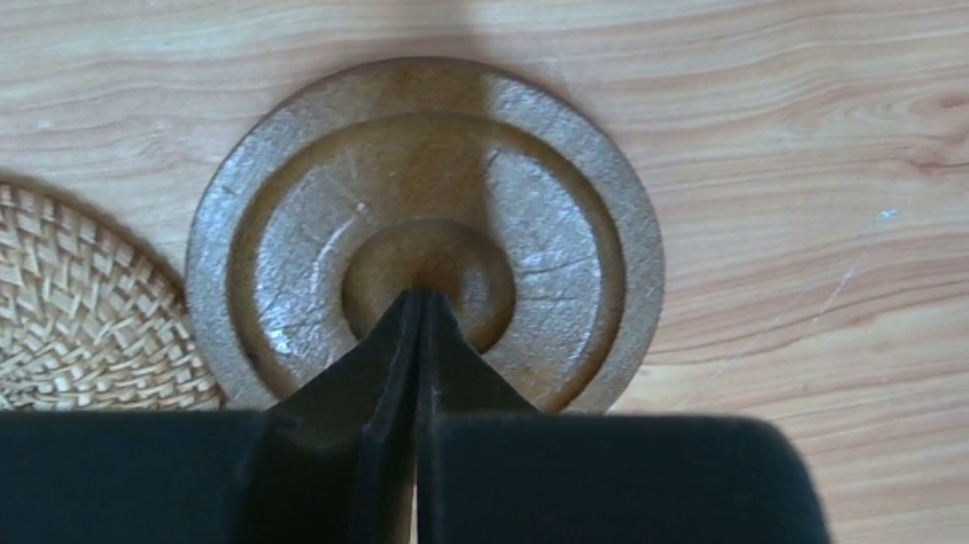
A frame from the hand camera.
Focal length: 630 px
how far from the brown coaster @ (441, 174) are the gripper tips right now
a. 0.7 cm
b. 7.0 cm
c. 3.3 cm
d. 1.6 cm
c
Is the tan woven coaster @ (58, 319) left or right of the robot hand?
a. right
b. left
b
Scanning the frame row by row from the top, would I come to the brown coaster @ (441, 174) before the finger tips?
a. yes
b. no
a
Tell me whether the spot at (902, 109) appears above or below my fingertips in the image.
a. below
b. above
b
